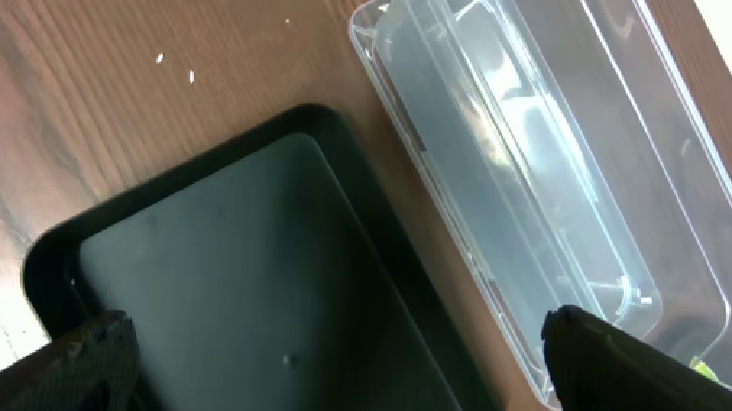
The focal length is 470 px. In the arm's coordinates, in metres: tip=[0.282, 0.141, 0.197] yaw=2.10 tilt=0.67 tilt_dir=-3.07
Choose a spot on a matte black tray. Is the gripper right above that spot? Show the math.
Matte black tray: pixel (249, 253)
Going straight down, the gripper lands at: (225, 264)
Offset right in the picture: about 0.014 m
Offset up in the picture: about 0.007 m
Picture right, in the arm's axes = (cos(yaw), sin(yaw)) = (cos(2.10), sin(2.10)) = (-0.505, 0.863)
Picture up, in the arm's axes = (-sin(yaw), cos(yaw)) = (-0.863, -0.505)
Move = offset right * picture right + offset up * picture up = 0.014 * (-0.505, 0.863) + 0.007 * (-0.863, -0.505) = (-0.013, 0.009) m
Goal = tip + move = (0.282, 0.141) + (-0.013, 0.009) = (0.269, 0.150) m
Length of the move = sqrt((-0.013)^2 + 0.009^2) = 0.016 m
Lined up (within 0.02 m)? 0.016 < 0.02, so yes
